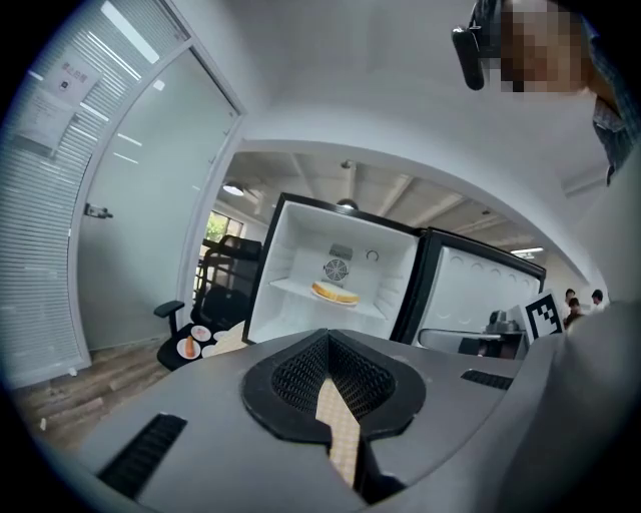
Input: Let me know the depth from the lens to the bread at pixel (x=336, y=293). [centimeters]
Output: around 41.7 centimeters
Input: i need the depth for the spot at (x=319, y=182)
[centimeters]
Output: around 332.8 centimeters
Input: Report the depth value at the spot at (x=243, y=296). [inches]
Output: around 39.7 inches
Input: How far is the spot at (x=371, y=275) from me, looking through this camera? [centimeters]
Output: around 56.7 centimeters
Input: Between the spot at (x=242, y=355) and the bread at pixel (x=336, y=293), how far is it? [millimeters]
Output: around 364 millimeters
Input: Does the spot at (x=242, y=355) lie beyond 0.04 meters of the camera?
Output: yes
